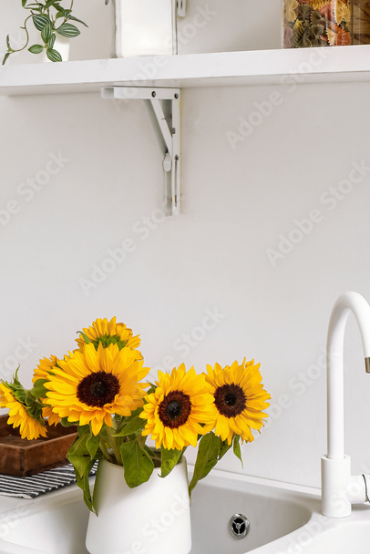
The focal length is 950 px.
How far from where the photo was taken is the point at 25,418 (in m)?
1.35

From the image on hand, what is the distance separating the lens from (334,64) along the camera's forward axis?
118 cm

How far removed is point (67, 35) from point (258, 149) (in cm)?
37

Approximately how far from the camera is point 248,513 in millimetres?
1497

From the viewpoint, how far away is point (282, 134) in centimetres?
154

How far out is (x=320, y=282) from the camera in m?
1.52

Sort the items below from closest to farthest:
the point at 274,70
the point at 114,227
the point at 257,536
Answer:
the point at 274,70
the point at 257,536
the point at 114,227

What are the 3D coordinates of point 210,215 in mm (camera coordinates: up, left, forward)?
(107, -45, 1635)

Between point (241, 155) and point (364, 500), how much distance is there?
1.94 feet

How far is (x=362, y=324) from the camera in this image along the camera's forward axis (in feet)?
4.16

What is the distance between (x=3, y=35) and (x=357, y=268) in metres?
0.86

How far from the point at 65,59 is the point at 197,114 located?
251 mm

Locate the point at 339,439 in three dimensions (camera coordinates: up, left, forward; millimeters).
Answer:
(-234, -223, 1368)

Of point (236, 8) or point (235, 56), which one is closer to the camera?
point (235, 56)

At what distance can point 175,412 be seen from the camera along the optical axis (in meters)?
1.23

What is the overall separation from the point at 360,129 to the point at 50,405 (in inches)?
24.9

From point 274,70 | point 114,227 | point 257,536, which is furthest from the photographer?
point 114,227

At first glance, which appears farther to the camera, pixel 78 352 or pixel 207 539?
pixel 207 539

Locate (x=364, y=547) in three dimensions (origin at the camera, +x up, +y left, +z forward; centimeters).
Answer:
(-39, -26, 137)

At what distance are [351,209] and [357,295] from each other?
0.22 m

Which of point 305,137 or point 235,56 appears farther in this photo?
point 305,137

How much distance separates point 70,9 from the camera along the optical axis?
63.1 inches

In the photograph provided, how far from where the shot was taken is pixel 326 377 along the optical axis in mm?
1424
